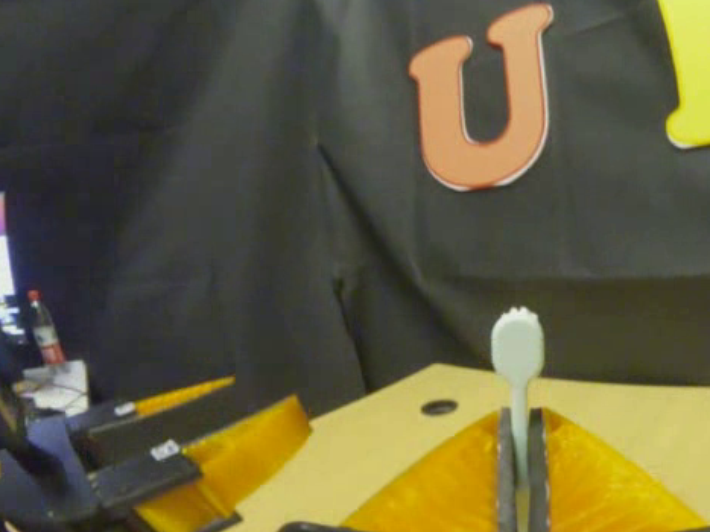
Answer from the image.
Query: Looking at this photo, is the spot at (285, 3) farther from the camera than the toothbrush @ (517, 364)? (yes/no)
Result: Yes
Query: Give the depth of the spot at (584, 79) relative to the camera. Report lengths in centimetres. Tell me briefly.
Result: From the viewpoint of this photo, the spot at (584, 79) is 56.7 cm away.
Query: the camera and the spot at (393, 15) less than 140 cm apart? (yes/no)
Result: Yes
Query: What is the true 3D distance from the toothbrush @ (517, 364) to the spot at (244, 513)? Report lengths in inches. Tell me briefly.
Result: The estimated distance from the spot at (244, 513) to the toothbrush @ (517, 364) is 22.3 in.
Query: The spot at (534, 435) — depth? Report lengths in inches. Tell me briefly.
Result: The spot at (534, 435) lies at roughly 5.0 in from the camera.
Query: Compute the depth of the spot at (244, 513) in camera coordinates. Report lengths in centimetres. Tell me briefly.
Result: Looking through the camera, the spot at (244, 513) is about 54.5 cm away.
